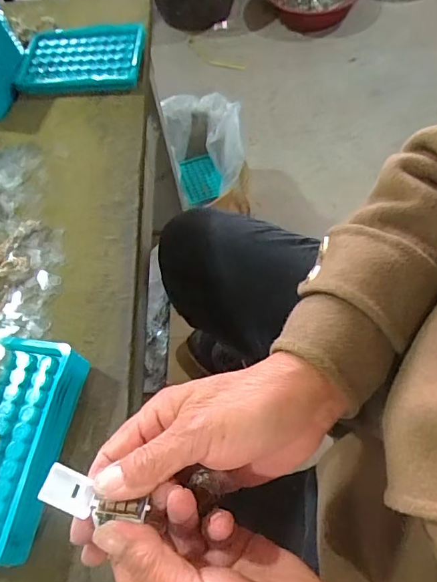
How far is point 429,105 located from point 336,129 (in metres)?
0.300

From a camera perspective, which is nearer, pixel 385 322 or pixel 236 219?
pixel 385 322

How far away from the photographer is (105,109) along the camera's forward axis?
0.473 metres

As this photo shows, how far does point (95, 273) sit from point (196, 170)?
29.81 inches

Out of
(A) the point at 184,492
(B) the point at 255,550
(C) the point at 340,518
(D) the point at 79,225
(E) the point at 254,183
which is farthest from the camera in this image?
(E) the point at 254,183

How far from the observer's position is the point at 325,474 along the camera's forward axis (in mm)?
352

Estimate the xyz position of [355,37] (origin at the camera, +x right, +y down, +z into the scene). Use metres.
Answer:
(0.488, -0.905, 1.608)

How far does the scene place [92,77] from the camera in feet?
1.582

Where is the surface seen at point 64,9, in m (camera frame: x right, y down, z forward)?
(-0.197, -0.359, 0.584)

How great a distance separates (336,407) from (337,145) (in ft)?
4.140

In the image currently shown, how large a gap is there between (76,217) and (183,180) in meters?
0.672

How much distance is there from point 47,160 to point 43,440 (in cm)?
27.4

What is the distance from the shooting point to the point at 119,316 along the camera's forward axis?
356mm

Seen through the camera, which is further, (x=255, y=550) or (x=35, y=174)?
(x=35, y=174)

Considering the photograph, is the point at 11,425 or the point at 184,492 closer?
the point at 184,492

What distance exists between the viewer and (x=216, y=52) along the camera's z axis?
172.5 cm

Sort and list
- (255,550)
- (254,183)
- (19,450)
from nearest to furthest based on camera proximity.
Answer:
(255,550), (19,450), (254,183)

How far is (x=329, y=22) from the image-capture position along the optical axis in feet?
5.218

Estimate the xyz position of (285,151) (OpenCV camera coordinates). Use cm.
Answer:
(20.5, -42.5, 137.4)

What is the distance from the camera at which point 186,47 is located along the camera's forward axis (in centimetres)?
170.8

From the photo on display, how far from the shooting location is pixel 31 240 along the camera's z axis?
39.4 cm

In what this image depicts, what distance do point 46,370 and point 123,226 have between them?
14.7cm

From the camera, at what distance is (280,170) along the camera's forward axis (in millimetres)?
1333
